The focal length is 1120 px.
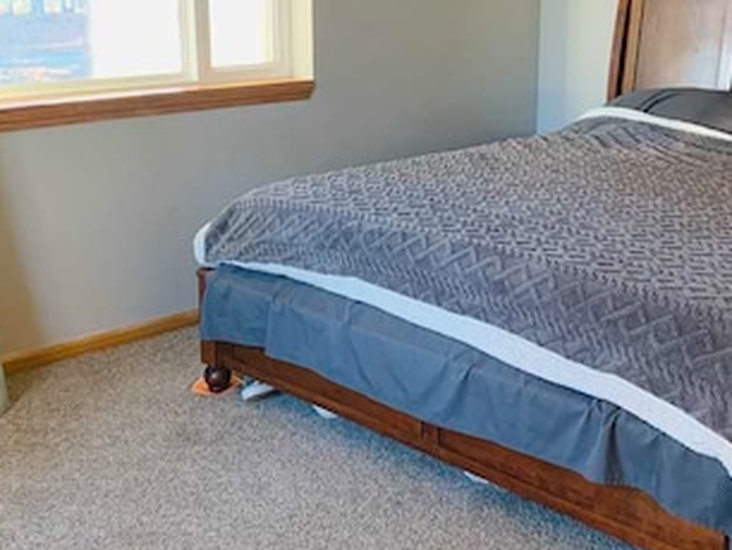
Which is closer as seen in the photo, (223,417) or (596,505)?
(596,505)

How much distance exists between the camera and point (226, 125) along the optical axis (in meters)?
3.96

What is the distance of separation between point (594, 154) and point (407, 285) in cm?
121

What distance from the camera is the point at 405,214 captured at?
2843 mm

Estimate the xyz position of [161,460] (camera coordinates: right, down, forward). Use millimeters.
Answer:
(-532, 480, 3020)

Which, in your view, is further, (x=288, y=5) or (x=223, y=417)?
(x=288, y=5)

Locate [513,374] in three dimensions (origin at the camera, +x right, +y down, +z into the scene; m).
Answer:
(0.33, 0.22, 2.51)

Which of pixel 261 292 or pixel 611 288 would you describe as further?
pixel 261 292

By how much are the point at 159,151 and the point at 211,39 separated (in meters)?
0.47

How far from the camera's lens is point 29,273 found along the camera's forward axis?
3.59 meters

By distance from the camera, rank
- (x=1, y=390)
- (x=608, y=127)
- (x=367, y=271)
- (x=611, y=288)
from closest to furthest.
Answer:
(x=611, y=288), (x=367, y=271), (x=1, y=390), (x=608, y=127)

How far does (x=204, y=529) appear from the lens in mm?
2680

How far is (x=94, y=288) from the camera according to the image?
148 inches

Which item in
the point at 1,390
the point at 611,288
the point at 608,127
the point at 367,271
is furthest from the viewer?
the point at 608,127

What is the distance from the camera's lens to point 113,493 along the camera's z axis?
2.85 meters

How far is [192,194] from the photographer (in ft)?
12.9

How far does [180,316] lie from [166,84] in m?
0.82

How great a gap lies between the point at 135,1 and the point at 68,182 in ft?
2.16

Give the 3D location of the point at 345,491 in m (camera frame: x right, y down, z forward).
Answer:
(-0.05, 0.53, 2.84)

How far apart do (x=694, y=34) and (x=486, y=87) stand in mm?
922

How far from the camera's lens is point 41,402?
3382mm

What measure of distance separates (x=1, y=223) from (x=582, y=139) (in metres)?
1.93

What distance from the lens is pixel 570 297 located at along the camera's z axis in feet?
7.82
